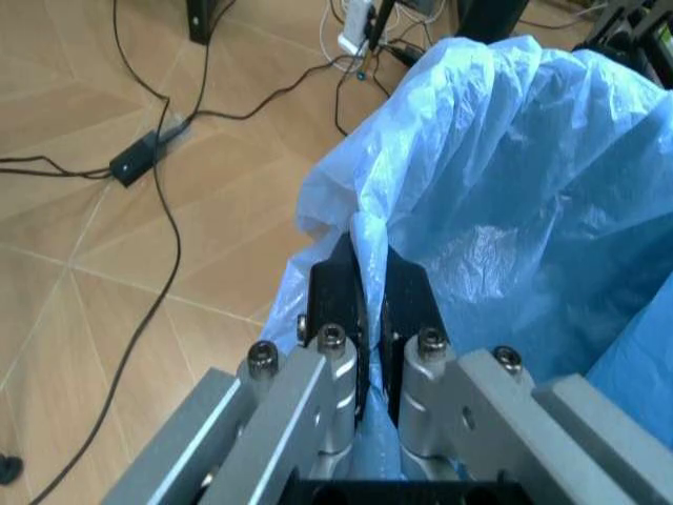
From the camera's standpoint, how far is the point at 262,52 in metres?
1.129

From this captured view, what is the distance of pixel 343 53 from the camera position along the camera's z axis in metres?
1.229

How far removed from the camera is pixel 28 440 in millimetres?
586

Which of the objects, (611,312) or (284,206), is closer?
(611,312)

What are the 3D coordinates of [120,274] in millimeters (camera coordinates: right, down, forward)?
(-464, 31, 735)

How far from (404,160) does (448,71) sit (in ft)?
0.133

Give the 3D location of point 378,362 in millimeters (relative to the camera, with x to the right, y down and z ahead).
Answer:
(12, 23, 97)

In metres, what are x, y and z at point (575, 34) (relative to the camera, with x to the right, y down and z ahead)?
(1.237, -0.849, 1.740)

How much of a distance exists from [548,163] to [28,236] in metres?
0.939

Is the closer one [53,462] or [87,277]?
[53,462]

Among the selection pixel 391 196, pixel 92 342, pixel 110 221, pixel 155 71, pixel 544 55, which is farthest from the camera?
pixel 155 71

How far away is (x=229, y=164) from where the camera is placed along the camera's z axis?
3.013 feet

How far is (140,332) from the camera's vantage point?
69.6cm

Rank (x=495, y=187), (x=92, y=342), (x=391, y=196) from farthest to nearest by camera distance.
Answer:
(x=92, y=342) → (x=495, y=187) → (x=391, y=196)

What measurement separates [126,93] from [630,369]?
1.120 meters

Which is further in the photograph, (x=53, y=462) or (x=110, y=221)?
(x=110, y=221)

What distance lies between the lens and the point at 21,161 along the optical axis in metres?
0.787

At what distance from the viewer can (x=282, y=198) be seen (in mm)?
913

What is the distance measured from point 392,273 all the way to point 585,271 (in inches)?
5.47

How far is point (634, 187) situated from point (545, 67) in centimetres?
6.2

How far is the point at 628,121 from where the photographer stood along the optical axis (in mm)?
146

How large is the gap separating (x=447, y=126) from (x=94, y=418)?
2.403 feet

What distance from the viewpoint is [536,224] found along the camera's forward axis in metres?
0.181
